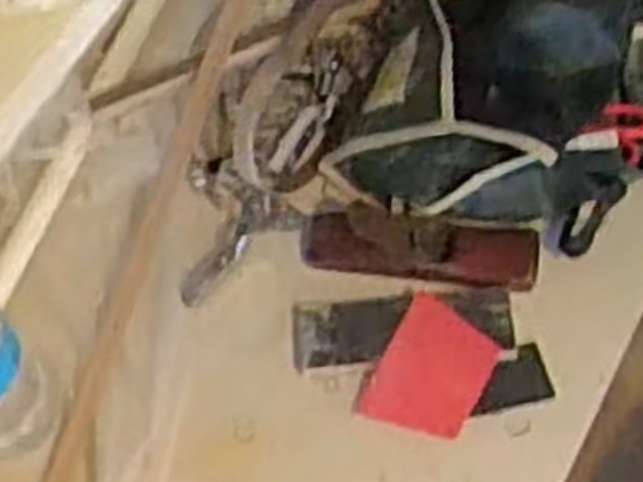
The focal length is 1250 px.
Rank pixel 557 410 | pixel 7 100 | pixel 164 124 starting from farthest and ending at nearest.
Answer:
pixel 164 124 > pixel 557 410 > pixel 7 100

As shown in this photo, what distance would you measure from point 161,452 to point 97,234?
20.0 centimetres

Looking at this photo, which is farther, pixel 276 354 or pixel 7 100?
pixel 276 354

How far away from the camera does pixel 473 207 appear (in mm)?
1057

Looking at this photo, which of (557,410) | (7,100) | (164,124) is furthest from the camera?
(164,124)

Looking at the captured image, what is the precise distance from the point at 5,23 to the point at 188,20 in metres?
0.766

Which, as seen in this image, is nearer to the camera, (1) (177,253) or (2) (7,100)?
(2) (7,100)

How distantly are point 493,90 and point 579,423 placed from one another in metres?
0.293

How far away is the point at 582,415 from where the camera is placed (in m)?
0.998

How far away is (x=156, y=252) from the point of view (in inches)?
42.33

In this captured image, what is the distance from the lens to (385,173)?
1.072 meters

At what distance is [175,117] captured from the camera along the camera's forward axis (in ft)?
3.649

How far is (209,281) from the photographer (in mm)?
1079

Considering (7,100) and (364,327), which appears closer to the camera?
(7,100)

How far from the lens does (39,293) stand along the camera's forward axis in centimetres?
106.8

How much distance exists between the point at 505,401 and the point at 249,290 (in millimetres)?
236

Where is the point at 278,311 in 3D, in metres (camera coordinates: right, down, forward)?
(-0.036, 0.060, 1.064)

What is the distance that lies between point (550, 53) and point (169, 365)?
41.2 cm

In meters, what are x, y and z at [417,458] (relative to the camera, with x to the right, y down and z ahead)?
(0.077, 0.174, 1.007)

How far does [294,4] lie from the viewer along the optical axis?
1.204 metres

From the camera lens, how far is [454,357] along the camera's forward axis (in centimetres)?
102.0

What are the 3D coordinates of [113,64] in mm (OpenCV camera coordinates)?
(-194, -164, 1169)

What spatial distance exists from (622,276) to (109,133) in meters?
0.465
